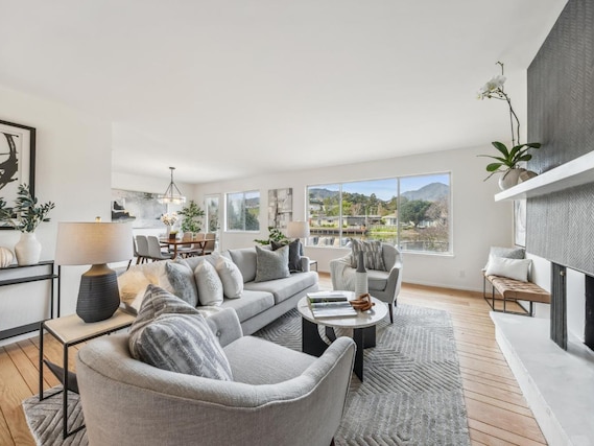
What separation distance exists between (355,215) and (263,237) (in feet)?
8.39

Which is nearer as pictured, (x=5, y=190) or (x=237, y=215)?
(x=5, y=190)

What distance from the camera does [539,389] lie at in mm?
1337

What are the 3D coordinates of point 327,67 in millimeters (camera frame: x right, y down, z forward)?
(254, -1255, 2011)

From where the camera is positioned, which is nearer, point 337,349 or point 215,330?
point 337,349

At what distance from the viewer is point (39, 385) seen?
1.82 metres

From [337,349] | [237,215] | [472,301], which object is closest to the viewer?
[337,349]

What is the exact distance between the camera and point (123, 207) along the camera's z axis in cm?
649

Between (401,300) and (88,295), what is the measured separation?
3.51 metres

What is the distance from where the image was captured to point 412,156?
14.5 feet

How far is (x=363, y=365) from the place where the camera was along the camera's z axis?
2001 millimetres

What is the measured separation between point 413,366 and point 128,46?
3.22 metres

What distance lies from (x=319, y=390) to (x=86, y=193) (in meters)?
3.32

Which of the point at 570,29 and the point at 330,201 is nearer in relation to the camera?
the point at 570,29

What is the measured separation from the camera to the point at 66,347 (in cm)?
141

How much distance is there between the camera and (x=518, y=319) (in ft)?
7.06

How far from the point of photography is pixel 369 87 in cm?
227

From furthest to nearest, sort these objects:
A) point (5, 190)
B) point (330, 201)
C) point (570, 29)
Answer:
point (330, 201), point (5, 190), point (570, 29)

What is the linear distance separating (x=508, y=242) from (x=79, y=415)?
5.06 meters

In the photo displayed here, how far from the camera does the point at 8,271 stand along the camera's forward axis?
2454mm

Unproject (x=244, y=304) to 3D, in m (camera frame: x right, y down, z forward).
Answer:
(-0.46, 0.74, 2.31)

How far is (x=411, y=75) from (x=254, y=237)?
5.43 m

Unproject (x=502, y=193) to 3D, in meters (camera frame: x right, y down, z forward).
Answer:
(1.60, -0.23, 1.84)
